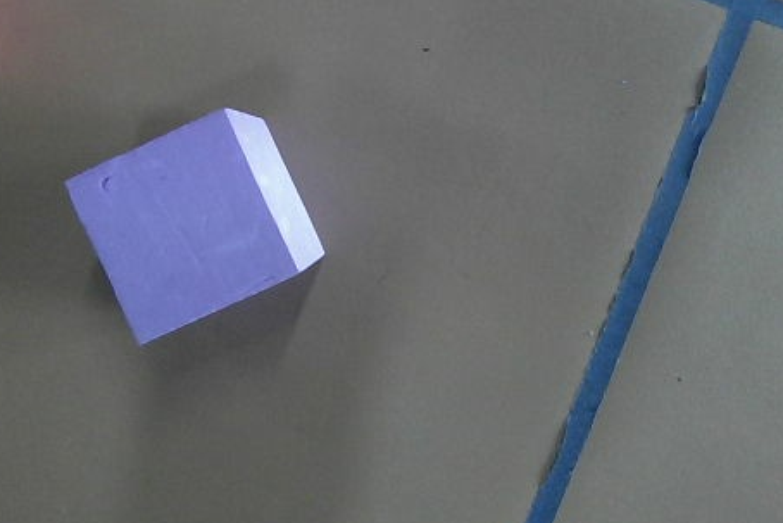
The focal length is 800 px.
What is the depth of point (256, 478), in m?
0.32
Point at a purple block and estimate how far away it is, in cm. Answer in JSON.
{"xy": [194, 216], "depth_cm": 26.1}
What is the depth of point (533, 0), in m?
0.31
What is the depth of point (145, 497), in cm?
32.7
